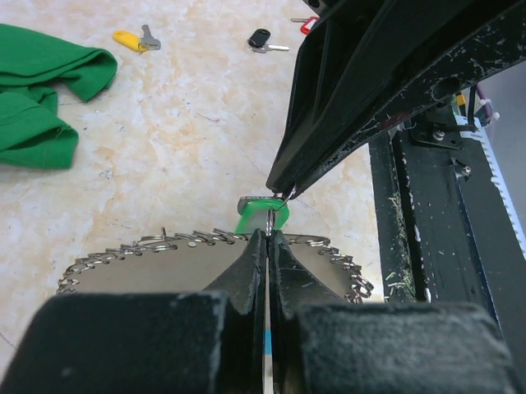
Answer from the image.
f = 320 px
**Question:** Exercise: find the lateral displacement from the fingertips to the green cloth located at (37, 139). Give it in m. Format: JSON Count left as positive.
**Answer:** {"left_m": 0.203}

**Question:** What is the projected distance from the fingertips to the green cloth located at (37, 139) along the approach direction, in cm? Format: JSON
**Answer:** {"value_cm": 13.4}

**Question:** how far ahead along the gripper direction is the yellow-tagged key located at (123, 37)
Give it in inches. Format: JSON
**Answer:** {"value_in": 13.0}

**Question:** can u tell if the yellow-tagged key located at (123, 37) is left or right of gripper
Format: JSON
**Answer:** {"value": "left"}

